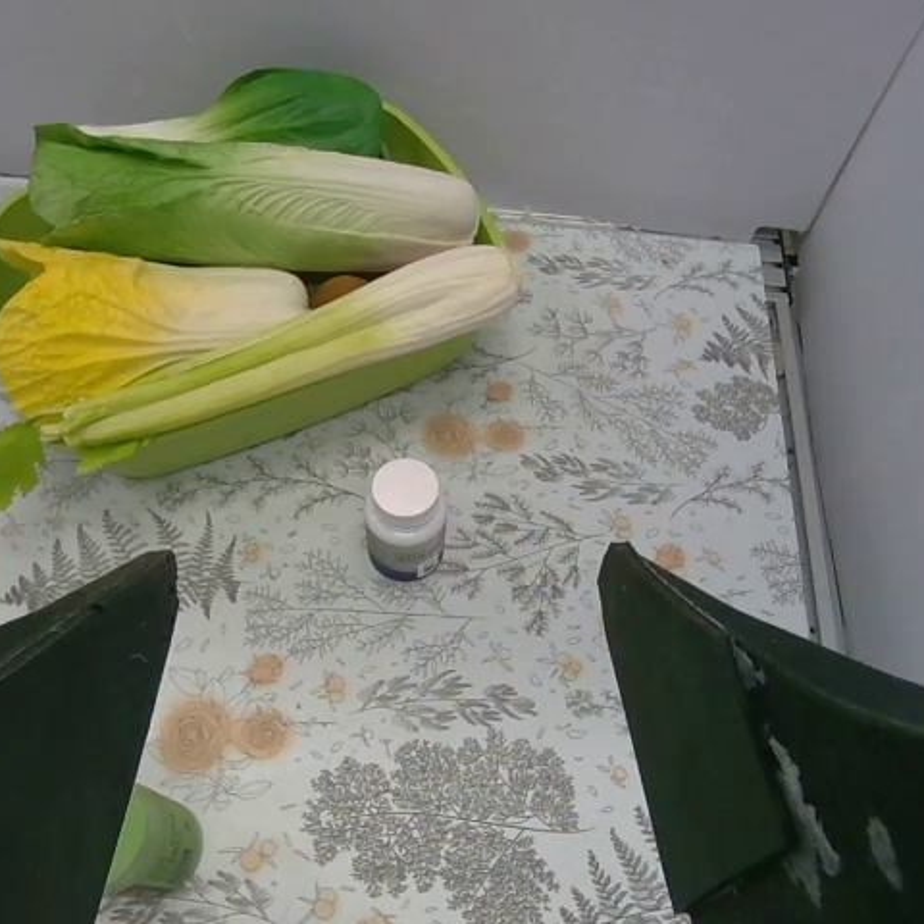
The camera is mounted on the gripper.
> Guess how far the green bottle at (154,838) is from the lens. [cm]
33.7 centimetres
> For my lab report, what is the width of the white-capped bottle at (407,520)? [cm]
4.8 centimetres
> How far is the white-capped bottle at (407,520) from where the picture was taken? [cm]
42.9 centimetres
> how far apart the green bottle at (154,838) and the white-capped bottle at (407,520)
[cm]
20.1 centimetres
